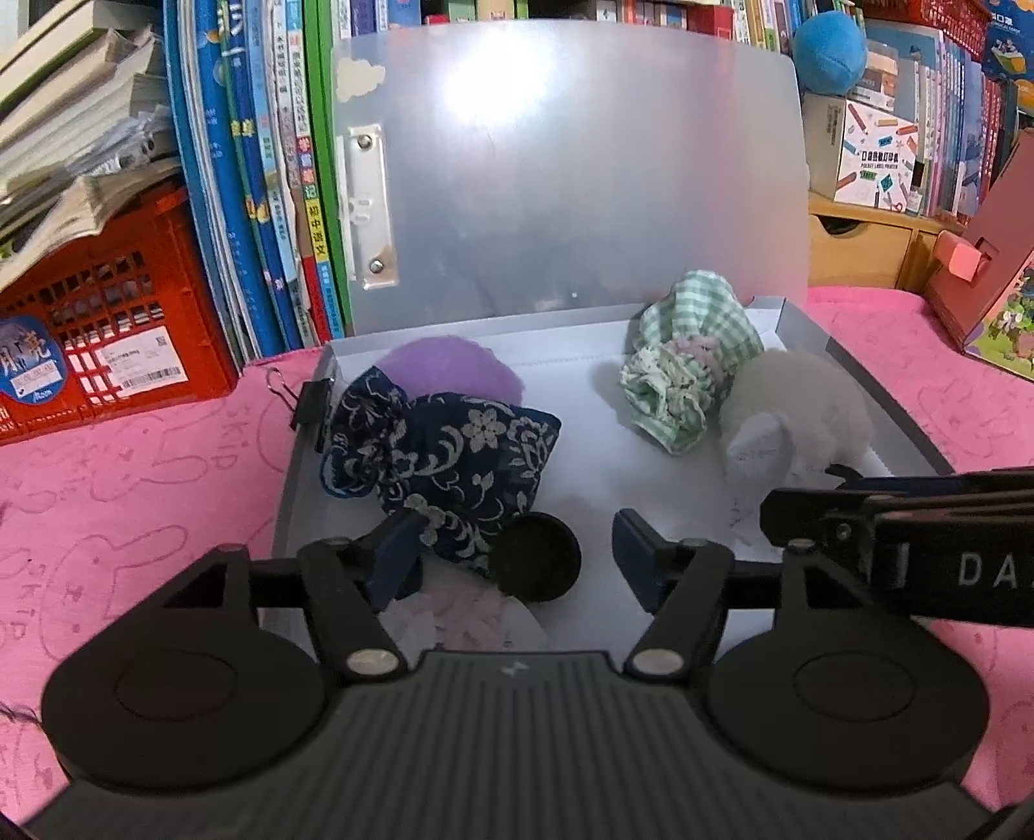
Q1. Please check if the disc's width goes beyond 2 cm. Write 1 for yes and 0 for no.
A1. 1

